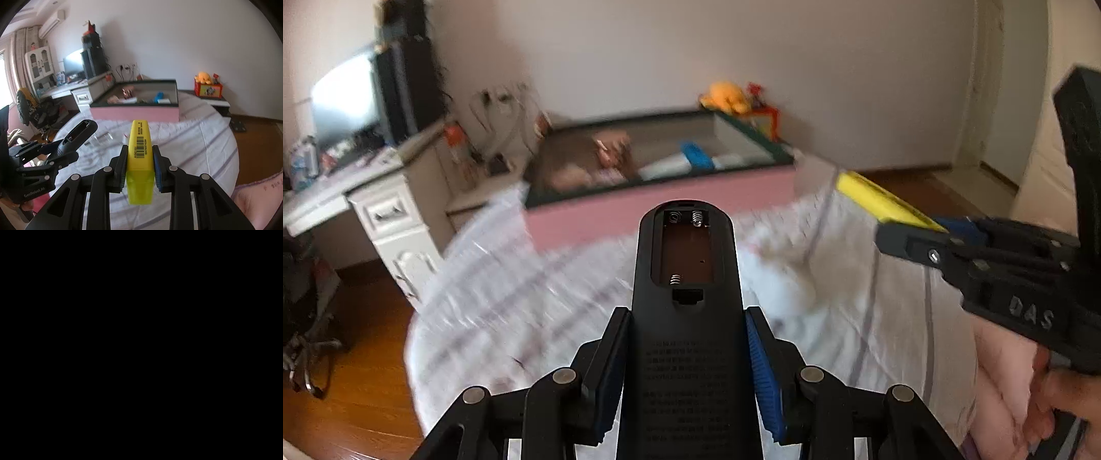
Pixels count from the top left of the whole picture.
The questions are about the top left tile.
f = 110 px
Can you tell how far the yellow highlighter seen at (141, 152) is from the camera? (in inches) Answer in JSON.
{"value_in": 3.9}
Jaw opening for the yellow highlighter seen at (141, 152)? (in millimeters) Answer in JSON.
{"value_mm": 23}
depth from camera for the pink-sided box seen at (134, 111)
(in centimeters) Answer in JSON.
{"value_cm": 29.5}
